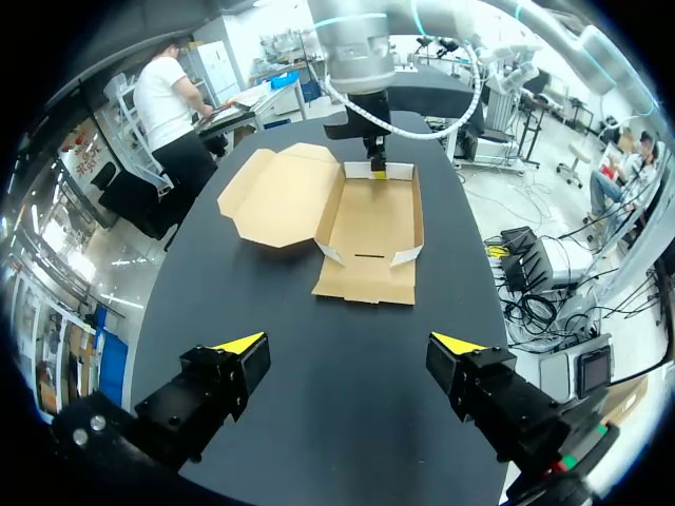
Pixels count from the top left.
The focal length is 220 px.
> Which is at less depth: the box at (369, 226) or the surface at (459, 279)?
The surface at (459, 279), it seems.
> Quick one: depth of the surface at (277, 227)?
The depth is 33.8 cm.
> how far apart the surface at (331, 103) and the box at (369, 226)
~348.8 cm
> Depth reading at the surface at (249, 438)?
It's 21.1 cm away.
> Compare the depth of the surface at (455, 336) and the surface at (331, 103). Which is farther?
The surface at (331, 103) is the more distant one.
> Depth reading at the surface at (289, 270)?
35.0 cm, roughly.
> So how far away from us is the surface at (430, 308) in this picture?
28.2 cm, roughly.
